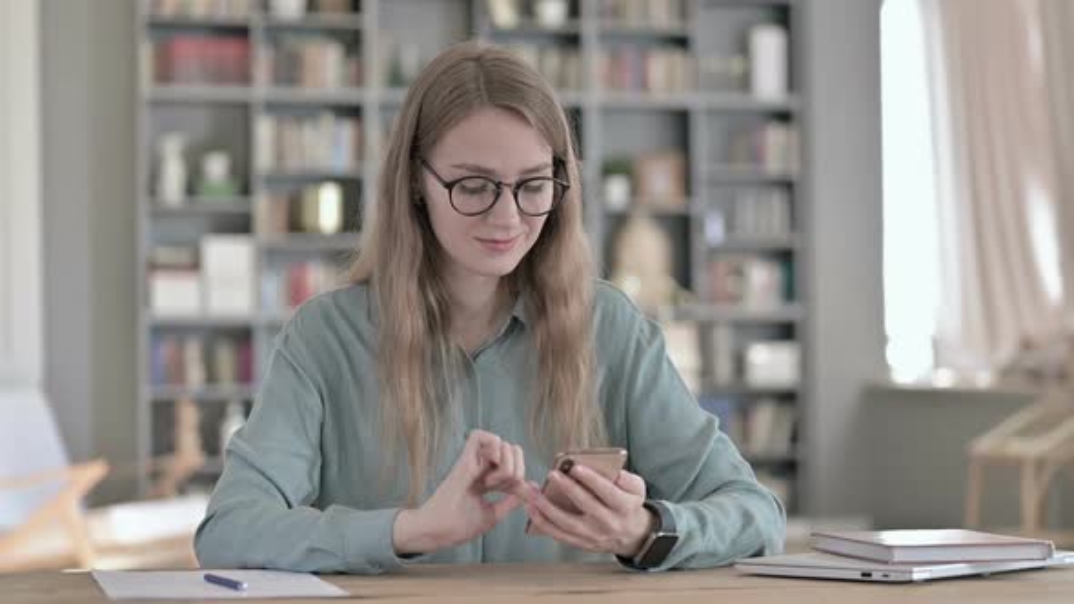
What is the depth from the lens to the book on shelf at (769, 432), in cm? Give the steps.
Edges: (769, 399), (769, 457)
Physical size across the view ~ 27.7 cm
Apparent size = 457 - 399 = 58 px
Focal length ~ 1870 px
Distance from the camera = focal length * physical size / apparent size = 1870 * 27.7 / 58 = 893.1 cm
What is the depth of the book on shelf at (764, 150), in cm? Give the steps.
Edges: (729, 147), (800, 147)
Physical size across the view ~ 33.1 cm
Apparent size = 800 - 729 = 71 px
Distance from the camera = focal length * physical size / apparent size = 1870 * 33.1 / 71 = 871.8 cm
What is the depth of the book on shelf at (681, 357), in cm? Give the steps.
Edges: (680, 321), (694, 394)
Physical size across the view ~ 34.9 cm
Apparent size = sqrt((694 - 680)**2 + (394 - 321)**2) = 74 px
Distance from the camera = focal length * physical size / apparent size = 1870 * 34.9 / 74 = 881.9 cm
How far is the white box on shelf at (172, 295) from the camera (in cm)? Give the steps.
Edges: (149, 292), (201, 292)
Physical size across the view ~ 23.0 cm
Apparent size = 201 - 149 = 52 px
Distance from the camera = focal length * physical size / apparent size = 1870 * 23.0 / 52 = 827.1 cm
